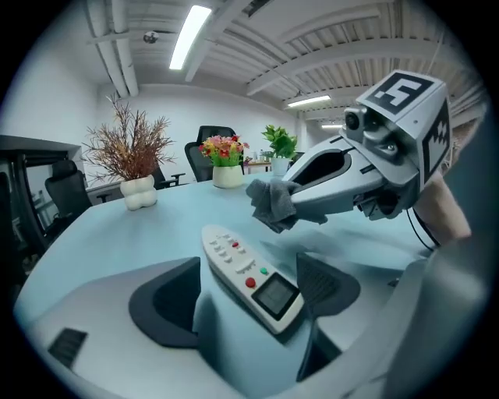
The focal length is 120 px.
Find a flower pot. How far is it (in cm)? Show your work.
Position in the image: (226, 176)
Endpoints: (213, 176), (242, 176)
Size in the image = 242 - 213 = 29 px
Actual size ~ 10.9 cm
Depth = focal length * actual size / size in the image = 120 * 10.9 / 29 = 45.1 cm
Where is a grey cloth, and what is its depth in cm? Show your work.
Position in the image: (270, 199)
Endpoints: (281, 180), (291, 227)
Size in the image = sqrt((291 - 281)**2 + (227 - 180)**2) = 48 px
Actual size ~ 5.2 cm
Depth = focal length * actual size / size in the image = 120 * 5.2 / 48 = 13.0 cm
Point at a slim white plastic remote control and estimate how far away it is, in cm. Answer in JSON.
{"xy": [253, 270], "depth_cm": 9.1}
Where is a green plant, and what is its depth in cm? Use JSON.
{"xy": [283, 144], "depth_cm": 61.2}
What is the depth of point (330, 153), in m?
0.119
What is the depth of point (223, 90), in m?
2.414
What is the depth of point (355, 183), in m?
0.081
